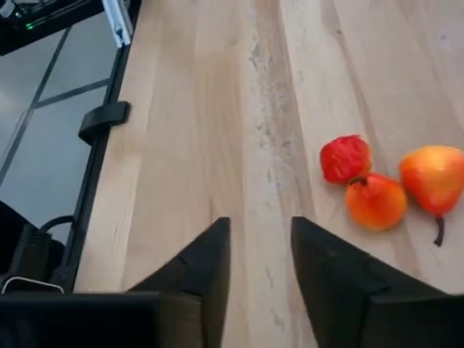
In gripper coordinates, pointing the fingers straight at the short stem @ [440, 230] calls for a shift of 3.9 in to the right and 1.1 in down.
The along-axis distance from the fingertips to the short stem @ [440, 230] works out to 1.9 in.
